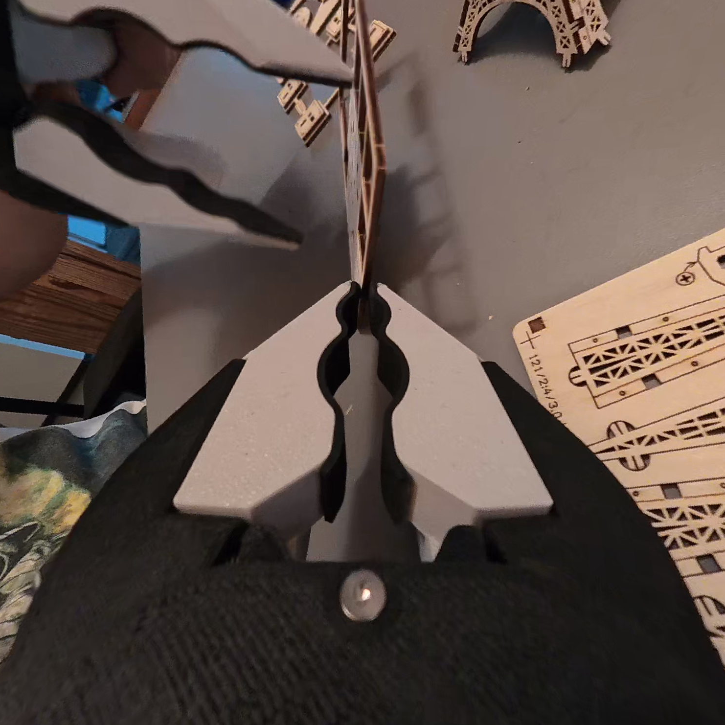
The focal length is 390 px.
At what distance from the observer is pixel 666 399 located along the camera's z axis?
97 millimetres

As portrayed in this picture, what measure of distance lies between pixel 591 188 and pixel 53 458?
369 millimetres

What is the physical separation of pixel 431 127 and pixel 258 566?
18.9 centimetres

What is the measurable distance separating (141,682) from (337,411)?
0.047 metres

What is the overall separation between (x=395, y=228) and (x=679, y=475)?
0.439 ft

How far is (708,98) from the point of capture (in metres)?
0.104

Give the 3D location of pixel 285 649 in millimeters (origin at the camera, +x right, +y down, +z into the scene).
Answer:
(-9, 32, 49)

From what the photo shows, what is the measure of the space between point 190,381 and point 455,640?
0.261 m

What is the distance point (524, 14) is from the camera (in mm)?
153

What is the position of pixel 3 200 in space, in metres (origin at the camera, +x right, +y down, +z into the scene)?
(-0.250, -0.114, 0.264)

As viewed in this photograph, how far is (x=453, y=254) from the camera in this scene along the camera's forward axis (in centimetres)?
15.1

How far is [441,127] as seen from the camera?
17.1 centimetres

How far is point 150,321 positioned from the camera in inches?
14.07

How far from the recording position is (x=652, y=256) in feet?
0.349

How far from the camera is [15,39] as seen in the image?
0.117 meters

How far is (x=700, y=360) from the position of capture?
0.094 metres

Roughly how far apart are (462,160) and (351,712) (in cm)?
17.2

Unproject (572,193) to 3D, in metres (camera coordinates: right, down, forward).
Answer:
(0.070, -0.056, 0.125)
